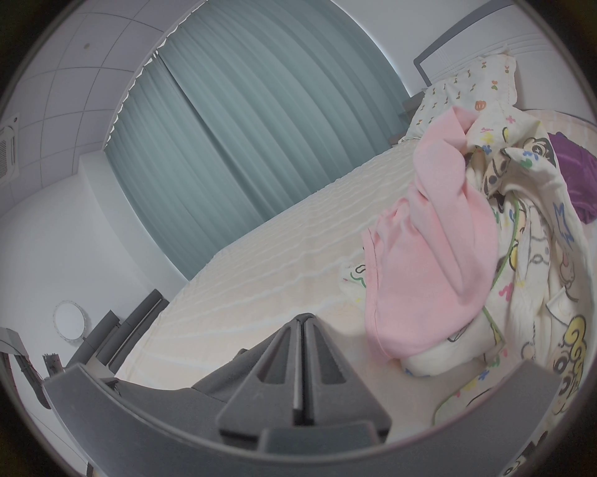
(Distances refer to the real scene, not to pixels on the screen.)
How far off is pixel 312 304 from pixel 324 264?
0.083m

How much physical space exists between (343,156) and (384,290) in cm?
132.1

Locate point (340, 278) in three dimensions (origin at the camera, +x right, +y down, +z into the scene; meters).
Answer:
(0.051, 0.049, 0.192)

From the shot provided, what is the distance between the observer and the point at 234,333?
251mm

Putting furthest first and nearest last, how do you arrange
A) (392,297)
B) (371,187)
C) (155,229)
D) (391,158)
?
(155,229)
(391,158)
(371,187)
(392,297)

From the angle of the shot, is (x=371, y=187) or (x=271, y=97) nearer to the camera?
(x=371, y=187)

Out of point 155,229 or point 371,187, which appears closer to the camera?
point 371,187

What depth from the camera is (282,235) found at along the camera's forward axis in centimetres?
59.0

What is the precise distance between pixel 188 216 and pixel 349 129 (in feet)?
6.112

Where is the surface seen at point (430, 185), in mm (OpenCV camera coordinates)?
(90, -36, 88)

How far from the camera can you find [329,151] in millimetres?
1196

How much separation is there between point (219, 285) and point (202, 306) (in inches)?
3.89

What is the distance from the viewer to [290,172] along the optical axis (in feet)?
4.303

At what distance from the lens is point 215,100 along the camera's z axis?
41.32 inches

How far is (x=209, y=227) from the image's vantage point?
1671mm

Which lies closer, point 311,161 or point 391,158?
point 391,158

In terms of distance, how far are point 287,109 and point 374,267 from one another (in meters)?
1.420

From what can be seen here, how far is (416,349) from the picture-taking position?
7.9 centimetres

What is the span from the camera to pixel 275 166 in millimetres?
1301

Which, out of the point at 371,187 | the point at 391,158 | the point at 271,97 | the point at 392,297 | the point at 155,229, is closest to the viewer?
the point at 392,297

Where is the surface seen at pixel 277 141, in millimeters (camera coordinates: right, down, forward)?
(-175, -802, 1209)

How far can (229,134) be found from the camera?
3.950ft

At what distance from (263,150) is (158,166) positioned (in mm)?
1289
